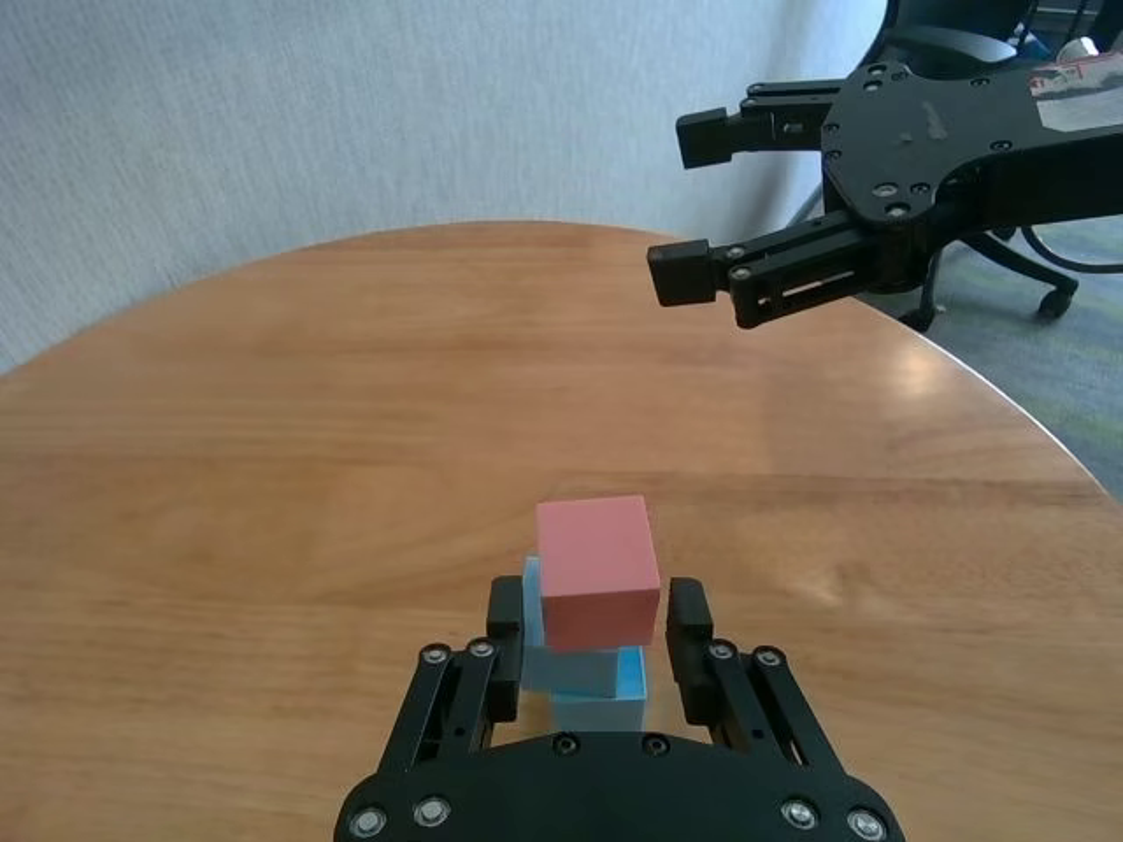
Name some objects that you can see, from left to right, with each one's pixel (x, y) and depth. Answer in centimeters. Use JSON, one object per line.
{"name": "light blue cube", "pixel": [569, 711], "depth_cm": 21.7}
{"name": "light blue cube", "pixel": [592, 672], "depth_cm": 20.3}
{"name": "pink cube", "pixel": [599, 570], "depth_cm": 17.6}

